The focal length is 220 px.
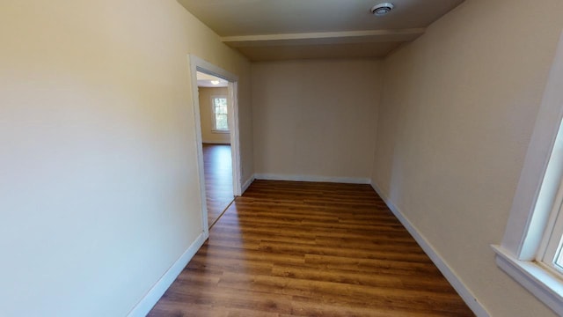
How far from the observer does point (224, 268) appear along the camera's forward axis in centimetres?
203

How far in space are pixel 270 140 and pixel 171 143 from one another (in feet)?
8.71

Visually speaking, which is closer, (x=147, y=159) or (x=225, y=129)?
(x=147, y=159)

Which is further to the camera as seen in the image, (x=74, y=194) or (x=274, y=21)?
(x=274, y=21)

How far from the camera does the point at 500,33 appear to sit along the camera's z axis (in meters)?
1.42

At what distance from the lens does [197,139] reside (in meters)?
2.21

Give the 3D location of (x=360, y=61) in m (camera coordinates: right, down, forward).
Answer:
(1.37, -1.69, 3.83)

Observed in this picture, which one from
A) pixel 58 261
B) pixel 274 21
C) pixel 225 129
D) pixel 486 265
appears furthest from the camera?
pixel 225 129

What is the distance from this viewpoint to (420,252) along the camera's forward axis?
2.24 meters

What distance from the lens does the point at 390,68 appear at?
345cm

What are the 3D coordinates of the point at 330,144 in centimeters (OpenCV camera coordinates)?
(94, -26, 423)

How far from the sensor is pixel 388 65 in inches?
139

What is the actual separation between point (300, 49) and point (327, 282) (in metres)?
2.94

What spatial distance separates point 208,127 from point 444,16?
8187 mm

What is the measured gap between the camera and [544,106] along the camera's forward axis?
112 cm

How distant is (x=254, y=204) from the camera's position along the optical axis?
132 inches

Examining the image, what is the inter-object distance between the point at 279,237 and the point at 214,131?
23.6 feet

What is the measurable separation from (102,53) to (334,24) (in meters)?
2.02

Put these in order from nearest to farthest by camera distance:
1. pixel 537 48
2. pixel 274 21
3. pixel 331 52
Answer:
pixel 537 48
pixel 274 21
pixel 331 52

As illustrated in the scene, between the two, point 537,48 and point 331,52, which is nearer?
point 537,48

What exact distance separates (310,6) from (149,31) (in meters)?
1.28

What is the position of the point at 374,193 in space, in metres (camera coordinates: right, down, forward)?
(1.60, 0.60, 3.82)

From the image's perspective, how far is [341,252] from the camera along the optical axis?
7.39ft
